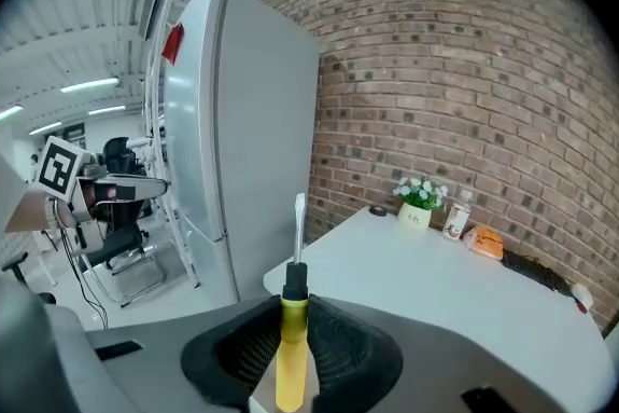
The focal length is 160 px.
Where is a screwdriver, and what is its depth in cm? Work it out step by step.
Position in the image: (291, 361)
Endpoints: (281, 302), (307, 304)
Apparent span = √((307 - 281)² + (304 - 302)²) = 26 px
True span ≈ 1.7 cm
Distance = focal length · true span / apparent span = 160 · 1.7 / 26 = 10.5 cm
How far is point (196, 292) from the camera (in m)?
1.035
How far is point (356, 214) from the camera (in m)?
0.629
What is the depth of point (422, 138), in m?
0.499
